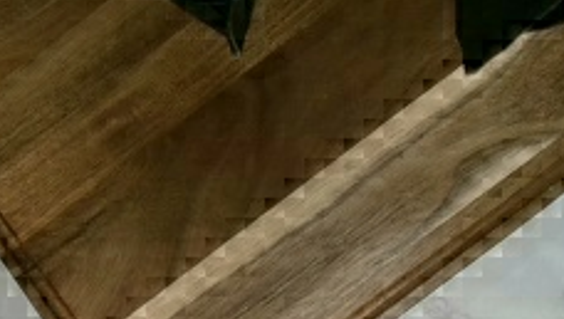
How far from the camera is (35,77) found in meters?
0.451

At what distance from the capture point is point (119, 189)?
0.439 metres

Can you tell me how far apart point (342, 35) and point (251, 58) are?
0.055 m

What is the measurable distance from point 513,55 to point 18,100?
29.1 centimetres

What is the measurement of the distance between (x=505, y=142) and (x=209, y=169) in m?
0.169

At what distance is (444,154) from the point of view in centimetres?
44.7

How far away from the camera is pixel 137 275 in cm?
43.1

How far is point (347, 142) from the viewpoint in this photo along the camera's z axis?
44.6 centimetres

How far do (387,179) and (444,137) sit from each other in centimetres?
4.1

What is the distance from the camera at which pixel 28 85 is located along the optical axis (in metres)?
0.450

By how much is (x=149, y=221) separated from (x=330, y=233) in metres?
0.104

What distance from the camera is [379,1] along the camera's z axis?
18.19 inches

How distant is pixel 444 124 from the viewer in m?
0.450

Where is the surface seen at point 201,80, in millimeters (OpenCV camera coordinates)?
(-48, -47, 451)

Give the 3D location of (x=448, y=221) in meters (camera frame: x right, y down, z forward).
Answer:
(0.093, 0.035, 0.440)

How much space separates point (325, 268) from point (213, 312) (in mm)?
68

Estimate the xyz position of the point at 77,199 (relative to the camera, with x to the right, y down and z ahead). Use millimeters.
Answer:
(-119, 23, 438)

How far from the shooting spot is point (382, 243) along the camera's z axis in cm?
43.6
